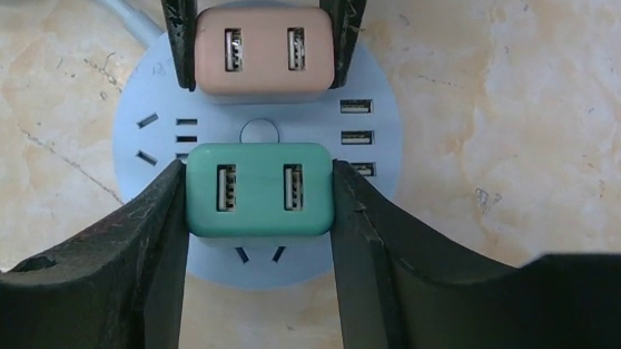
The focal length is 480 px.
**Question:** Measuring distance in pixels from the image's bottom edge, which of the green two-USB plug at x=257, y=184 or the round blue socket at x=169, y=118 is farther?
A. the green two-USB plug
B. the round blue socket
**Answer:** B. the round blue socket

**Question:** After a left-right mirror of this image, would the round blue socket at x=169, y=118 sit in the left or right half?
A. left
B. right
**Answer:** B. right

**Question:** If you pan a magnifier upward starting at the photo's bottom edge, which of the green two-USB plug at x=257, y=184 or the round blue socket at x=169, y=118 does it pass over first?
A. the green two-USB plug
B. the round blue socket
**Answer:** A. the green two-USB plug

